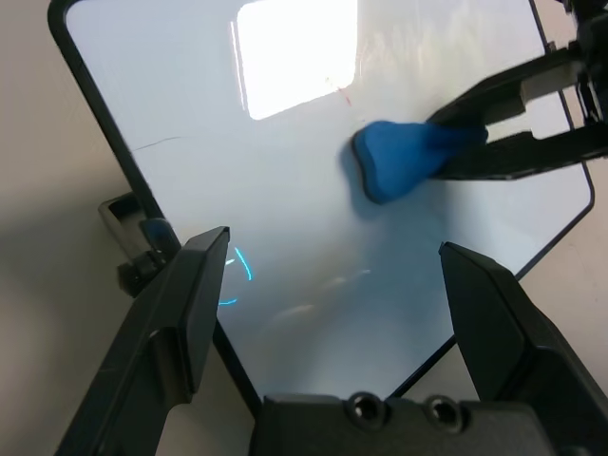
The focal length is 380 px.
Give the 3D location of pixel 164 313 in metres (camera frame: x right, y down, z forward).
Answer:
(-0.030, 0.018, 0.080)

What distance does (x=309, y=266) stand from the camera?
175mm

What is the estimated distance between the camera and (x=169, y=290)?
8.6 cm

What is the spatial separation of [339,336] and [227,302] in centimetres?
6.0

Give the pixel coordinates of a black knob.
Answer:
(132, 277)

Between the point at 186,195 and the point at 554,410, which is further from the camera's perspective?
the point at 186,195

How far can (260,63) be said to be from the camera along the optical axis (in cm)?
16.6

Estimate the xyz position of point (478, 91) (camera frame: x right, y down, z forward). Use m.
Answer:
(0.088, -0.070, 0.189)

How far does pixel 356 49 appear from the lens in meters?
0.20

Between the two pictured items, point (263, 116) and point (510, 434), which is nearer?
point (510, 434)

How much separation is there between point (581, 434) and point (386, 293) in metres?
0.13

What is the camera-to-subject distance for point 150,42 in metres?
0.14

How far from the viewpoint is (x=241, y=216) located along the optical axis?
159 millimetres

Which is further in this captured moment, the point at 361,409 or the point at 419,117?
the point at 419,117

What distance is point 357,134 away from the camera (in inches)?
7.43

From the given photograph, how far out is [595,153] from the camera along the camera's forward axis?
153 millimetres

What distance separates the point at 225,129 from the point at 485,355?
124mm

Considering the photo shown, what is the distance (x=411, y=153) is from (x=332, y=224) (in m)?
0.06
